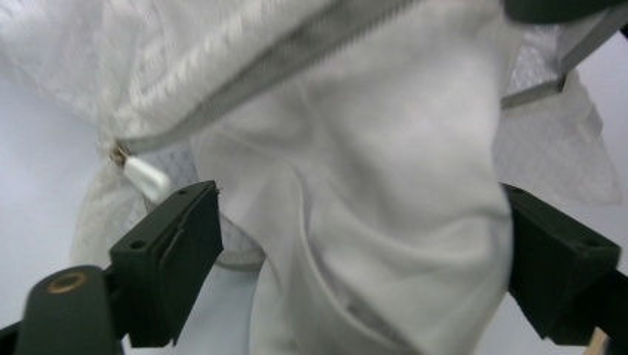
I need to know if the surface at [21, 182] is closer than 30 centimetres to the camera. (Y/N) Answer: Y.
